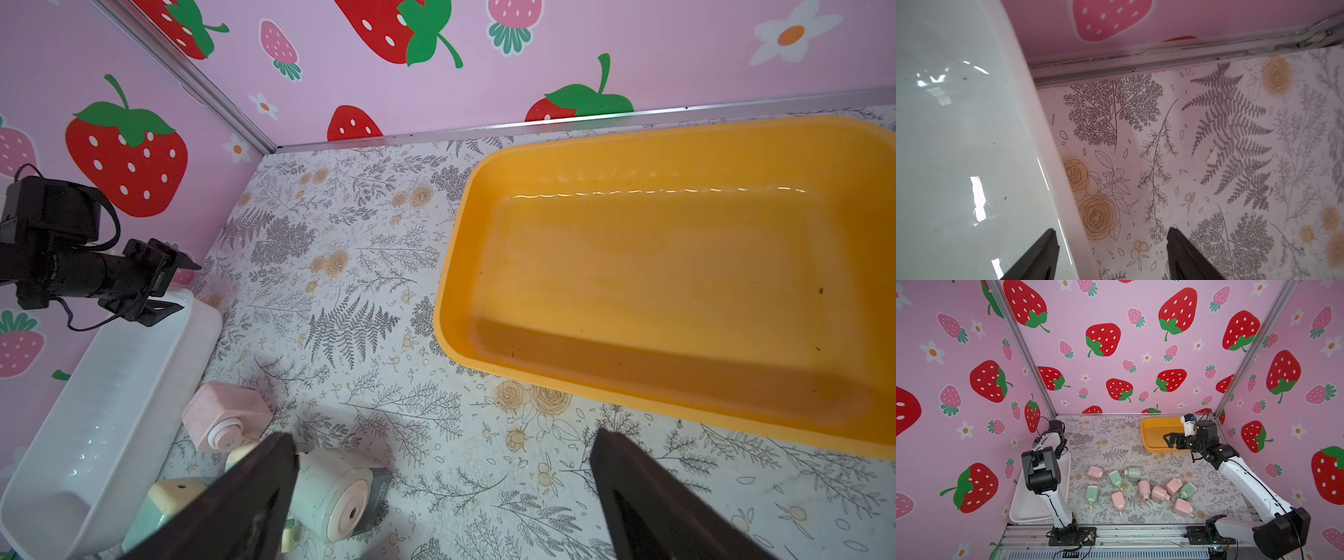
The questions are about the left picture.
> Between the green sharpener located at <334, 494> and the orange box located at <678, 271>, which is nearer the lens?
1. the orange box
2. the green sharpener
2
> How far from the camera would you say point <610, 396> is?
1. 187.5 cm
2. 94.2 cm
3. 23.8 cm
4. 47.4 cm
3
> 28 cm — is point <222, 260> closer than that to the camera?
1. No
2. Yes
1
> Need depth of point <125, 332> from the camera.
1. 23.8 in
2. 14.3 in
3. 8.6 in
1
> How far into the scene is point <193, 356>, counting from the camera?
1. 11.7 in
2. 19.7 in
2
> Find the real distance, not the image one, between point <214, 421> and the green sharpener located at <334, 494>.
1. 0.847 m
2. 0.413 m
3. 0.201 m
3
